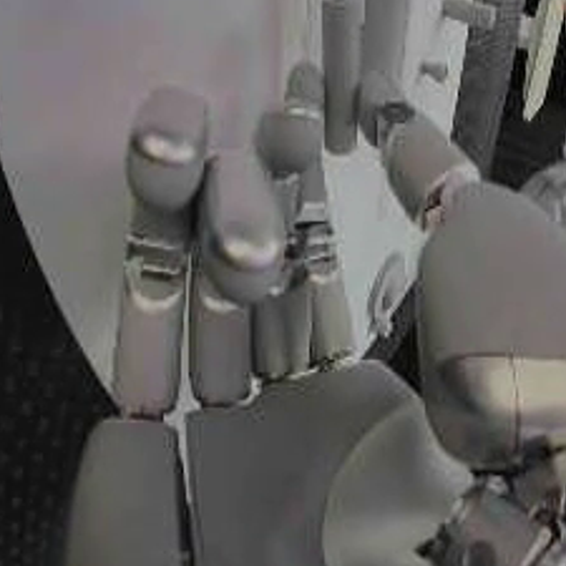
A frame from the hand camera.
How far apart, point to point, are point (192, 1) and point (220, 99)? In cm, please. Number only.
3.3
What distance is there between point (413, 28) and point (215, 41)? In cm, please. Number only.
15.8
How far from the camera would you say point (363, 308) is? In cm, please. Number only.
32.5
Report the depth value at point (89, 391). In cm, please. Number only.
14.3
